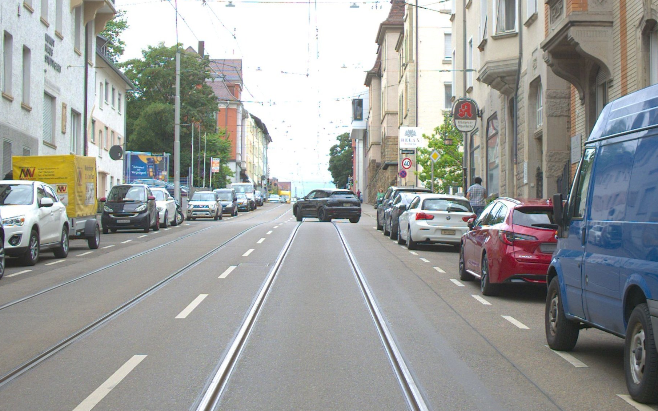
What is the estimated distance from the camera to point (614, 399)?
9.17m

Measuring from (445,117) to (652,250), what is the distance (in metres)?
70.5

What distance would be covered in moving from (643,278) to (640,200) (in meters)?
0.63

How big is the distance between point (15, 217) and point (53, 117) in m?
19.8

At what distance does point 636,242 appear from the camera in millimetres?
9261

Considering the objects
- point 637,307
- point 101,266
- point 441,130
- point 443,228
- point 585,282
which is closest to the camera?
point 637,307

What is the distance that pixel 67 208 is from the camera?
24807 mm

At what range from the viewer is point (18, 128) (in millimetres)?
36508

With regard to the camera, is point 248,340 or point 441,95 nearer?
point 248,340

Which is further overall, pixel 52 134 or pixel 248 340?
pixel 52 134

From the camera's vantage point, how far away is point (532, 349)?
12012mm

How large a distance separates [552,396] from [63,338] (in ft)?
17.0

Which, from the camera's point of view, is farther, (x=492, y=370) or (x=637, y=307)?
(x=492, y=370)

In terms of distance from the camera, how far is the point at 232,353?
1137 centimetres

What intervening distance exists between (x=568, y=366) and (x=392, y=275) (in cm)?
1021

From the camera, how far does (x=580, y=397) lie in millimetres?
9274

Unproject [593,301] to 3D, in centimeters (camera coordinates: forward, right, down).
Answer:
(1072, 227, 82)

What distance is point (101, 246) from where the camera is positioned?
2944cm

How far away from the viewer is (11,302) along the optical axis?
15916mm

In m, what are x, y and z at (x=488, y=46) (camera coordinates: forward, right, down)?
(45.00, 5.78, -5.70)

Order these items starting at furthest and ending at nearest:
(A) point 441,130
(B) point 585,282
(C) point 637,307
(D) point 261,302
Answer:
(A) point 441,130, (D) point 261,302, (B) point 585,282, (C) point 637,307

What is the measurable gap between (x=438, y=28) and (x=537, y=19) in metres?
44.7

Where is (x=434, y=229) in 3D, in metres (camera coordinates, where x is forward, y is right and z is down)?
(30.42, 2.58, 0.59)
